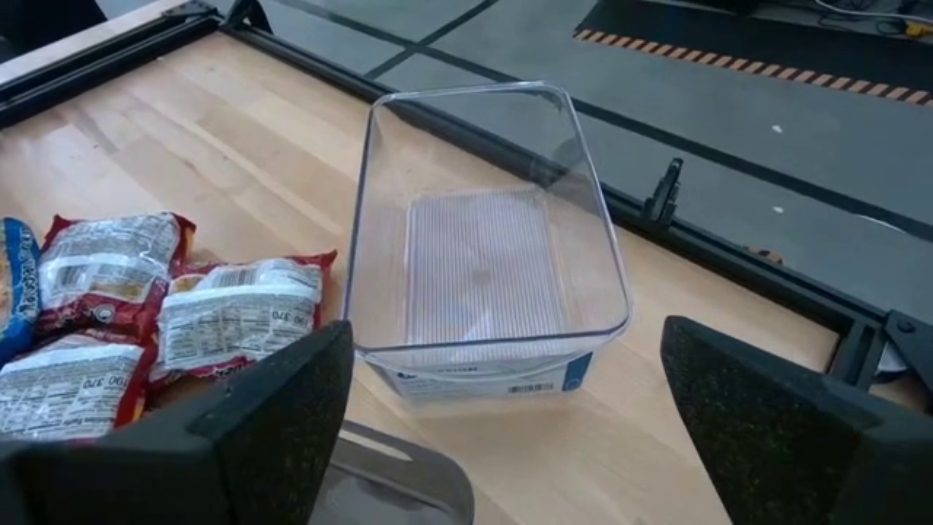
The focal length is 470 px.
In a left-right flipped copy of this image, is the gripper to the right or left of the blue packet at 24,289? left
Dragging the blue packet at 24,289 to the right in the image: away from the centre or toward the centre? toward the centre
